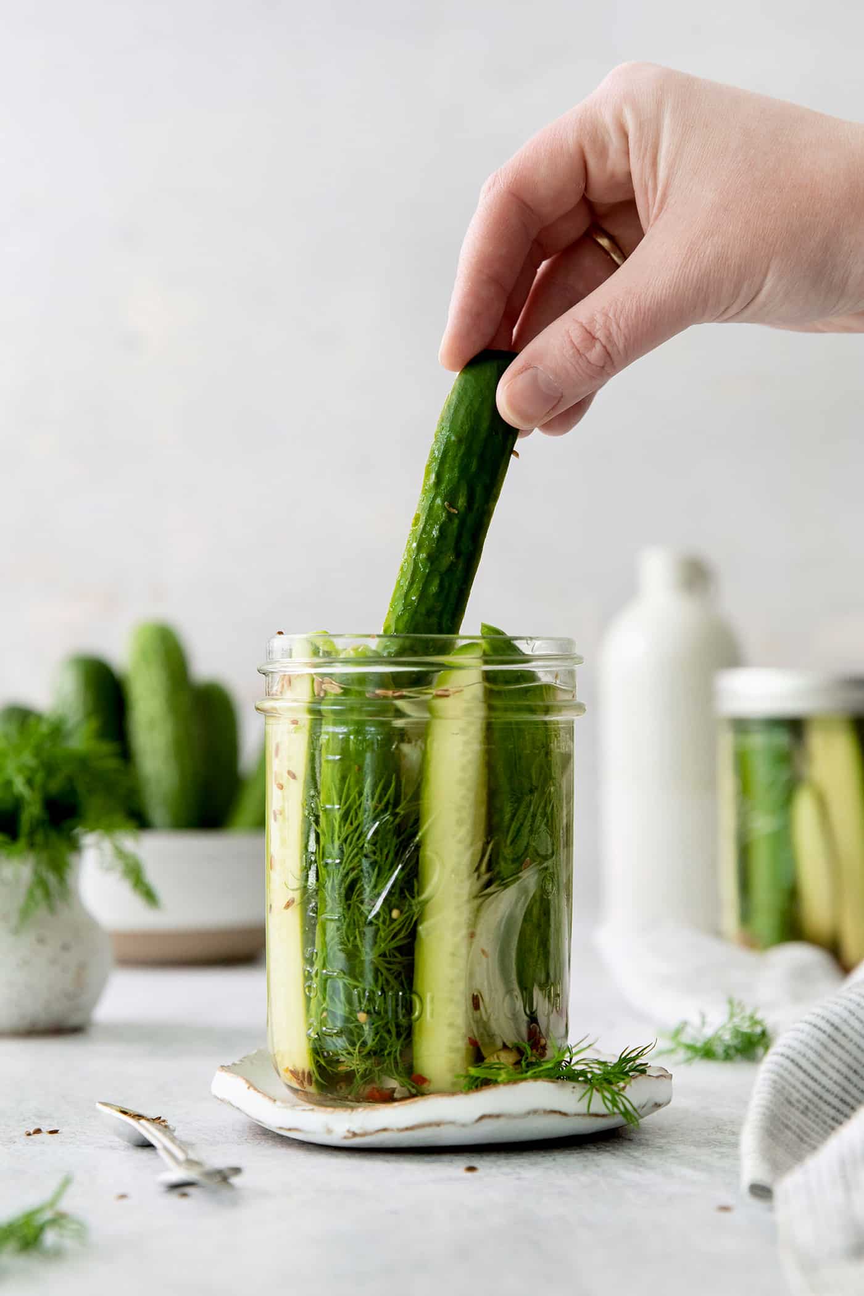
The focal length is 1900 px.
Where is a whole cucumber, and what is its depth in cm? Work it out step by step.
Location: (453, 504)
Opposite edges: (420, 631), (495, 352)
Apparent span = sqrt((495 - 420)**2 + (631 - 352)**2) = 289 px
Real span ~ 7.8 cm
Depth = focal length * real span / apparent span = 1900 * 7.8 / 289 = 51.3 cm
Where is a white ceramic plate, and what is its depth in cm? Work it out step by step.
Location: (429, 1111)
Opposite edges: (215, 1095), (666, 1103)
Apparent span = sqrt((666 - 215)**2 + (1103 - 1095)**2) = 451 px
Real span ~ 11.2 cm
Depth = focal length * real span / apparent span = 1900 * 11.2 / 451 = 47.2 cm
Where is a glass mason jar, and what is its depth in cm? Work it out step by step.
Location: (417, 856)
Opposite edges: (398, 1096), (433, 638)
Apparent span = sqrt((433 - 398)**2 + (1096 - 638)**2) = 459 px
Real span ~ 11.7 cm
Depth = focal length * real span / apparent span = 1900 * 11.7 / 459 = 48.4 cm
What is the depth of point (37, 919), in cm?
67.0
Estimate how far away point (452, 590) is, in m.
0.506
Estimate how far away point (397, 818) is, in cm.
47.6
